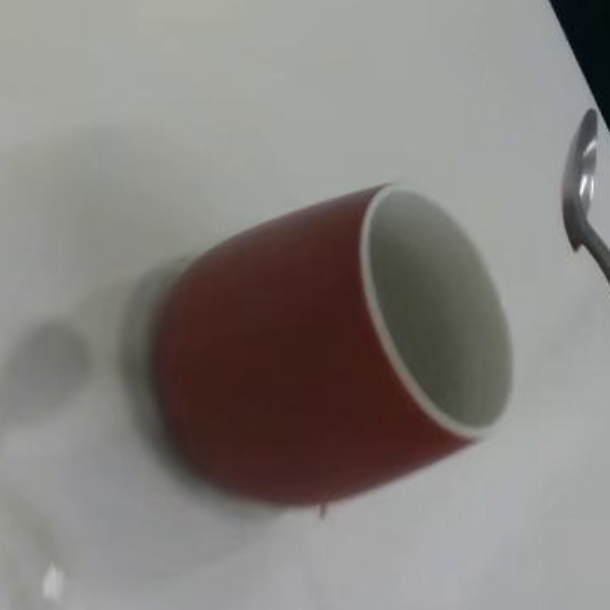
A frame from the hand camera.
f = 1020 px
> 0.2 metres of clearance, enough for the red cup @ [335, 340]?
Yes
